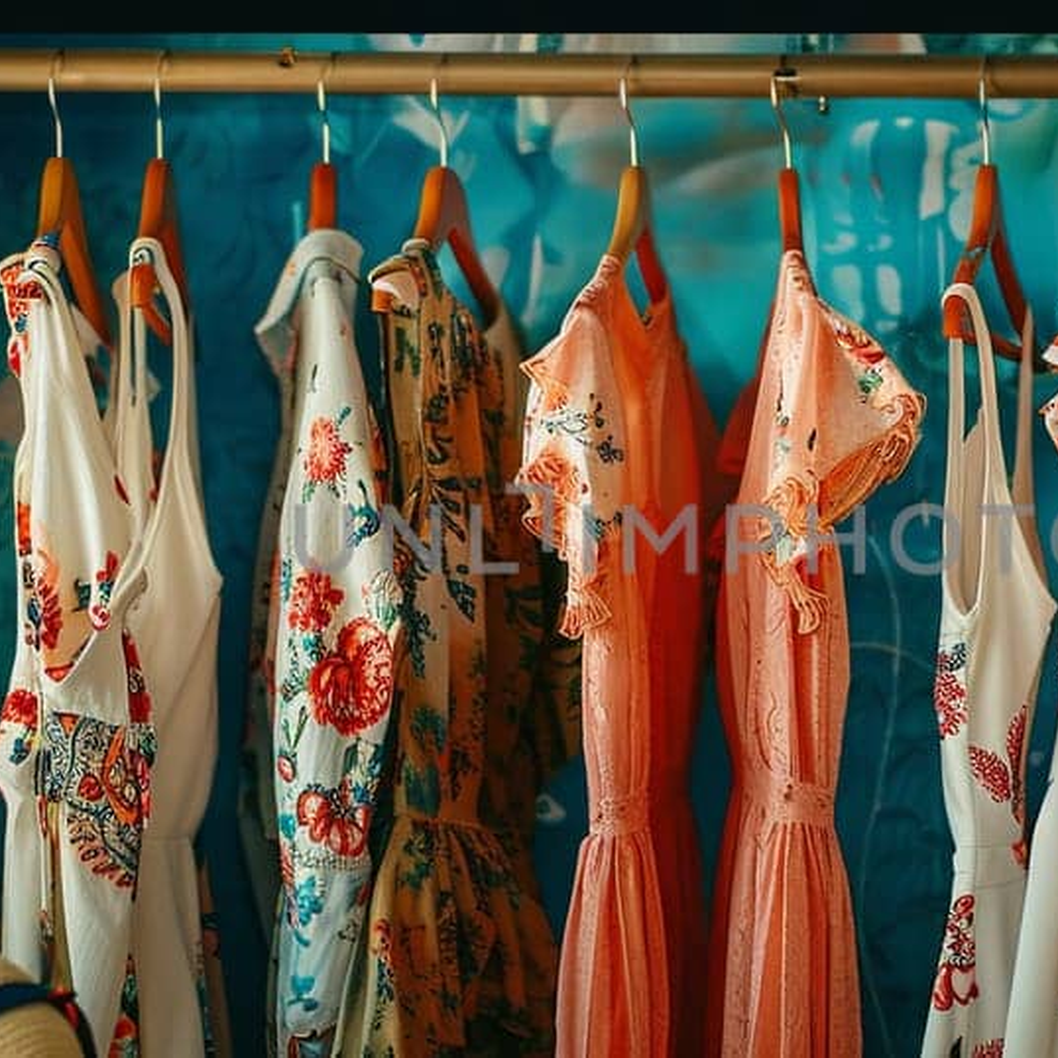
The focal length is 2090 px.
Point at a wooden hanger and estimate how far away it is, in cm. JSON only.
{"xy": [990, 244], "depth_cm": 167.5}
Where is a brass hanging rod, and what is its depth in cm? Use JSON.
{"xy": [1015, 73], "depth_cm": 163.1}
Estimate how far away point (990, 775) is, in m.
1.590
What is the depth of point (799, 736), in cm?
161.5
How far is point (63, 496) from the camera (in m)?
1.591
